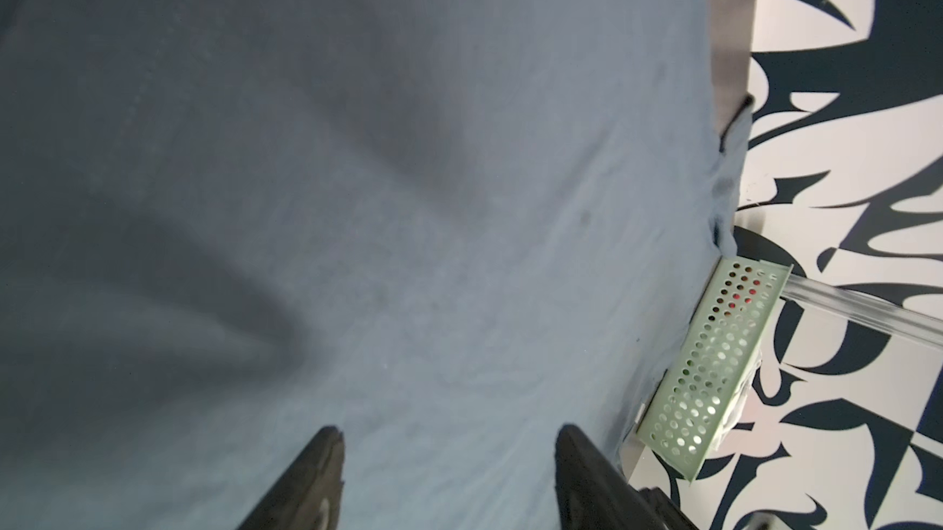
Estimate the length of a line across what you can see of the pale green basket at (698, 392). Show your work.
Physical span ≈ 31.4 cm
Opposite edges: (663, 459), (762, 261)
Span in the image = √((762 − 663)² + (459 − 261)²) = 221 px
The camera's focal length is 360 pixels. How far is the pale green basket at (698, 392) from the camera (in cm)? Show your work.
Depth = focal length × physical span ÷ span in the image = 360 × 31.4 ÷ 221 = 51.1 cm
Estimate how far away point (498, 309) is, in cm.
16.6
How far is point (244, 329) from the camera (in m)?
0.091
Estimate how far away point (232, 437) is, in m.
0.098
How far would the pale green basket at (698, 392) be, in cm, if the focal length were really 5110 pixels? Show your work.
Depth = focal length × physical span ÷ span in the image = 5110 × 31.4 ÷ 221 = 726.0 cm
